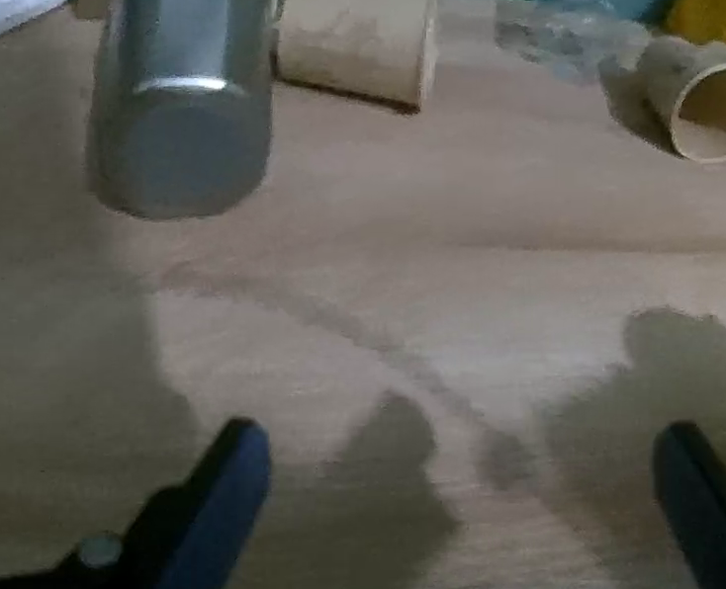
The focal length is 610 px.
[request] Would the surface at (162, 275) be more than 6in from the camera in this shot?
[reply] yes
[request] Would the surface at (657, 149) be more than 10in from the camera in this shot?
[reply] yes
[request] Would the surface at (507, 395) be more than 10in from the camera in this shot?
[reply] no
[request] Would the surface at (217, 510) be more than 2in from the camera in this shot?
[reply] yes
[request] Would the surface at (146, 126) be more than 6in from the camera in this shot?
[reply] yes
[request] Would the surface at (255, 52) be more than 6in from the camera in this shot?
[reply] yes
